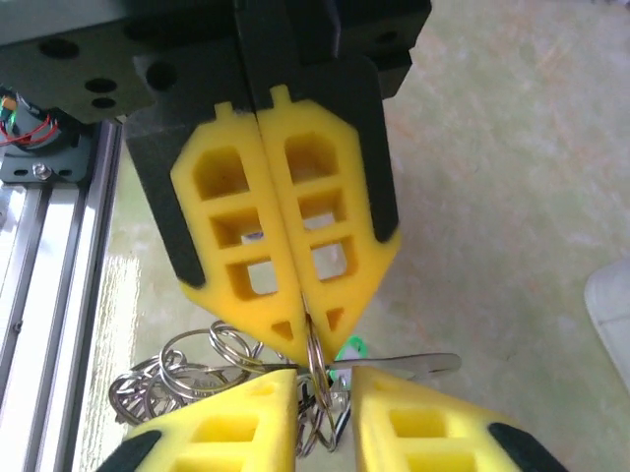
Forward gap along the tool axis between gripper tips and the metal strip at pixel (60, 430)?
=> 0.112 metres
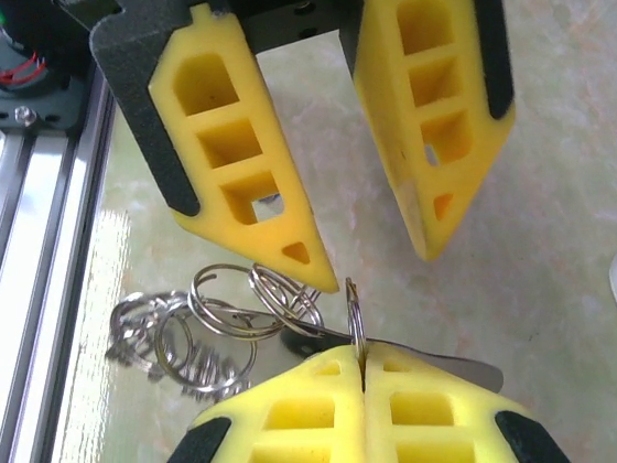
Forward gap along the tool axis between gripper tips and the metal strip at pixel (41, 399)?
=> 0.117 metres
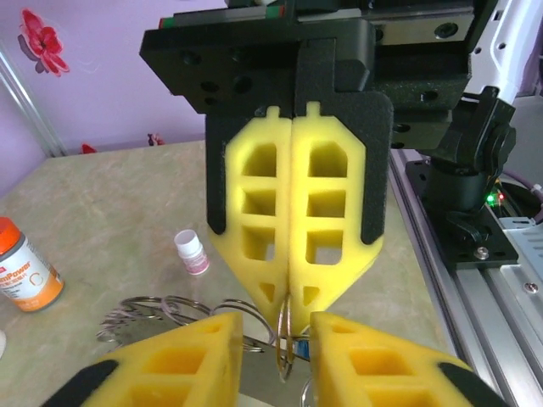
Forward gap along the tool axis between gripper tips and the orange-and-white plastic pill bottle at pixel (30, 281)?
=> 0.206 metres
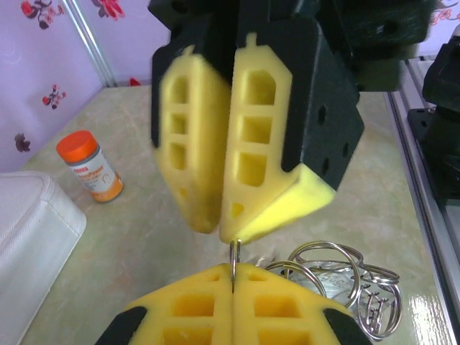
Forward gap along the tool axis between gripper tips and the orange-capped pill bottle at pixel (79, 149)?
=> 0.278 metres
